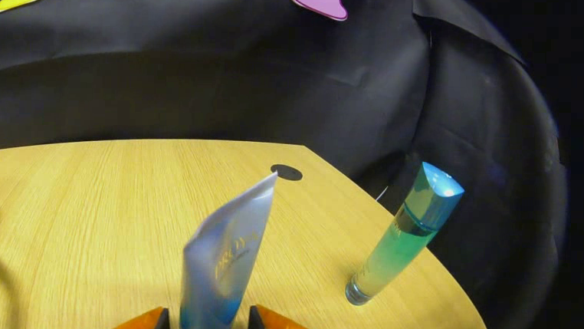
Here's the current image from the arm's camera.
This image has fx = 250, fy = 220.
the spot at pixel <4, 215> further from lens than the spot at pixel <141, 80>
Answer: Nope.
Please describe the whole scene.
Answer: A light wooden table stands in front of a hanging black sheet. A gripper with orange and black fingers is at the bottom edge, with a shiny, pale packet or tube upright between them, and a green bottle with a blue top stands on the right side of the table. Parts of a yellow item and a purple item show at the top of the picture.
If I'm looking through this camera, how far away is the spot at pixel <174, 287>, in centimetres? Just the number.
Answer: 13.7
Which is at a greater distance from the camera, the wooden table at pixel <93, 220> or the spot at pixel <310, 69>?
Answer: spot at pixel <310, 69>
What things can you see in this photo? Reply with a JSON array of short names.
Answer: ["wooden table", "bottle", "shiny pale packet or tube", "orange and black gripper fingers", "black sheet", "round dark disc on the table", "purple object", "yellow object"]
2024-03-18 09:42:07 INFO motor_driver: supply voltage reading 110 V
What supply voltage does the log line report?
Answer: The log line reports a supply voltage of 110 V.
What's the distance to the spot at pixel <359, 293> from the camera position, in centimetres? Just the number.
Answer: 17.4
